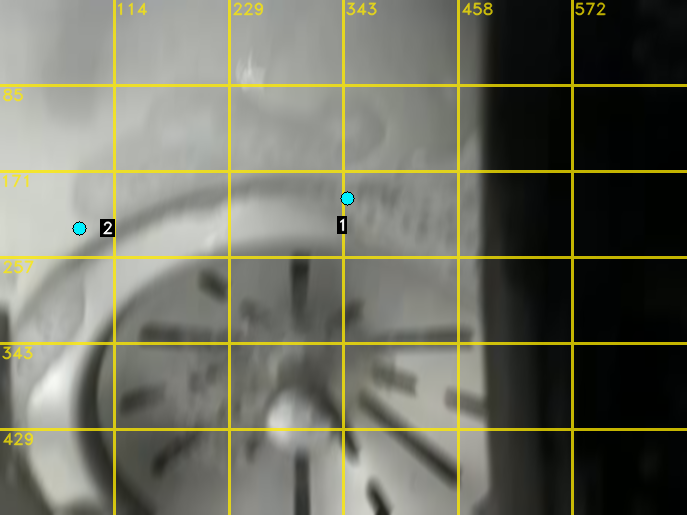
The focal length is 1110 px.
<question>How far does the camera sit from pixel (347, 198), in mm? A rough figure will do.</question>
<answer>186 mm, roughly.</answer>
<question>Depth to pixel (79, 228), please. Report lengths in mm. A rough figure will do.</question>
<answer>I'd estimate 187 mm.</answer>
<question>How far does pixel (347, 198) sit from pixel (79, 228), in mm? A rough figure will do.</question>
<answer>It's about 46 mm.</answer>
